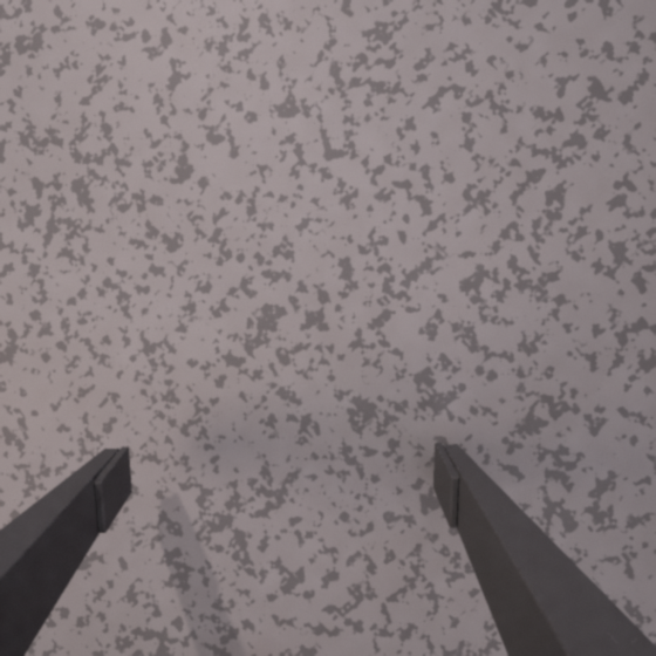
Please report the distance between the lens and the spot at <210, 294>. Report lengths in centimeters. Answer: approximately 18cm
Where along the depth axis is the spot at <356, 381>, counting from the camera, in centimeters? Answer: approximately 17cm
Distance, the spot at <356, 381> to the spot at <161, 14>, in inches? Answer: approximately 5in
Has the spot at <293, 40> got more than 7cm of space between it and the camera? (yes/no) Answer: yes
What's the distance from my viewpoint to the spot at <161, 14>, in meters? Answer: approximately 0.18m
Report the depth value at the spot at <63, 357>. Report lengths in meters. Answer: approximately 0.19m
